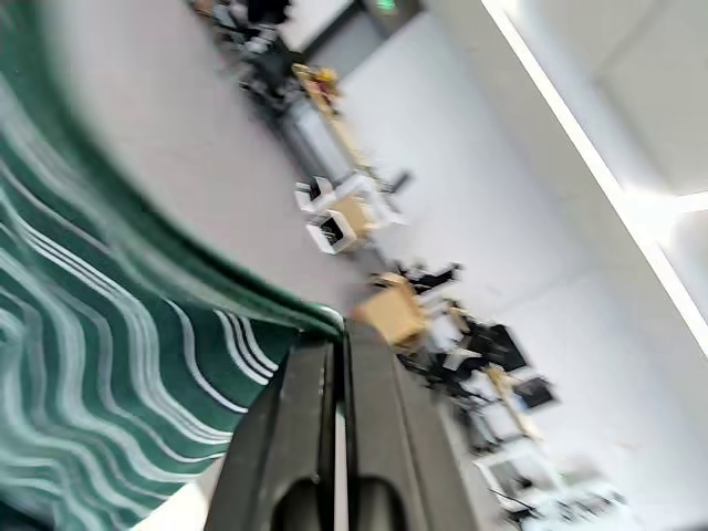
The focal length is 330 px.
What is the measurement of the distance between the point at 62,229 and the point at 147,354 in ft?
0.15

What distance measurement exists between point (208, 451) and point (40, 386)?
0.263 feet

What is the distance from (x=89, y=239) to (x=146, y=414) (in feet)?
0.22

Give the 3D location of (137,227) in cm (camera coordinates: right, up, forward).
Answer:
(-5.6, 1.6, 8.8)

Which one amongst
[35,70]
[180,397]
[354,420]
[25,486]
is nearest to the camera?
[354,420]

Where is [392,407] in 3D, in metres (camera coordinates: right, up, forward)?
(0.008, -0.022, 0.064)

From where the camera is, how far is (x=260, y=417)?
6.3 cm

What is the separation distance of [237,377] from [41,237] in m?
0.08

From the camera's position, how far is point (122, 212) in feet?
0.28

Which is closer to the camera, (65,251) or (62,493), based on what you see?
(65,251)

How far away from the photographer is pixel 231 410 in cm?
11.6

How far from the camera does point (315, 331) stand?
0.275 feet

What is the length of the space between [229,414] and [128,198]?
0.07 metres

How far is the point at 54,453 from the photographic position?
15.5cm

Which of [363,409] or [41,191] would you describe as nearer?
[363,409]

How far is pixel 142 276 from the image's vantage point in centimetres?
9.9

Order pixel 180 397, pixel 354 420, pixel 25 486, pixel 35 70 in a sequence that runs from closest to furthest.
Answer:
pixel 354 420, pixel 35 70, pixel 180 397, pixel 25 486

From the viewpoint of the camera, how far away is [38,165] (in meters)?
0.09

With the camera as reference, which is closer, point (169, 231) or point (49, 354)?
point (169, 231)

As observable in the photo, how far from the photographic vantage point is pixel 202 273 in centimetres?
8.6

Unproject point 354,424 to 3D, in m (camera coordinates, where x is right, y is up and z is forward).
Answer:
(0.001, -0.024, 0.061)

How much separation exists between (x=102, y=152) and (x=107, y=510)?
0.589 feet

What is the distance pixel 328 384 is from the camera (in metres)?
0.07
